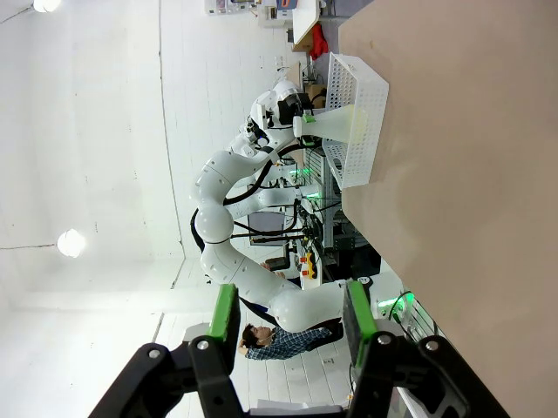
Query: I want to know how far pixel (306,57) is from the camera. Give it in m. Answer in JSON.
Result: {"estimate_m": 4.102}
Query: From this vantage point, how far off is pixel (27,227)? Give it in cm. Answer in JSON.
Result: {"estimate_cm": 378.0}
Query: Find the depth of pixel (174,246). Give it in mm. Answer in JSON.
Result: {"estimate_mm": 4553}
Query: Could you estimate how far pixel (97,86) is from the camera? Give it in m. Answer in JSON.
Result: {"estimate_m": 3.597}
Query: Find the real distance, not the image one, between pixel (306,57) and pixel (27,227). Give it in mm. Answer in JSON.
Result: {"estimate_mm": 4961}
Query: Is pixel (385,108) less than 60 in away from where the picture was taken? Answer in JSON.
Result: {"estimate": true}
